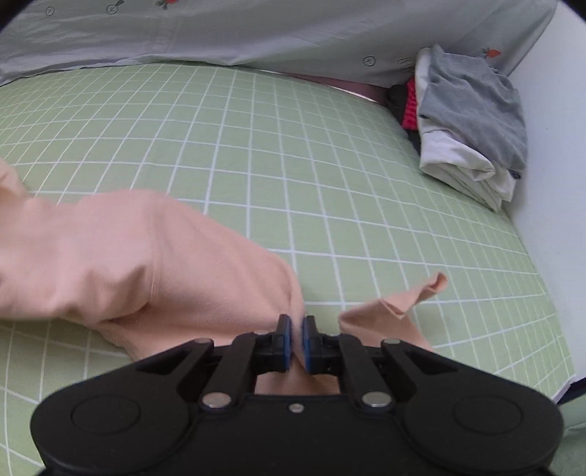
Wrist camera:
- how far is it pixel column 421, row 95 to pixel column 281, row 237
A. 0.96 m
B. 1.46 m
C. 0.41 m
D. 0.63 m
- C
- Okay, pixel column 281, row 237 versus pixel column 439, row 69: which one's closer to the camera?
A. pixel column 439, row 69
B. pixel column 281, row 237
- B
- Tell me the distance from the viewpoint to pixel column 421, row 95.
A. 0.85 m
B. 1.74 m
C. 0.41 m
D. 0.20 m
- C
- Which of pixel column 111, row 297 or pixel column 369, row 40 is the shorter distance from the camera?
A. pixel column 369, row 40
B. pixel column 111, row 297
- B
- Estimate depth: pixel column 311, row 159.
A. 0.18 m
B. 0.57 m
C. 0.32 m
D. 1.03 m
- C
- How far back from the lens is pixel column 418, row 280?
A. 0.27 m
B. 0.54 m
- A
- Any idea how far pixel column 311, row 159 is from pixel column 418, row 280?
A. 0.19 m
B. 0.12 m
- A
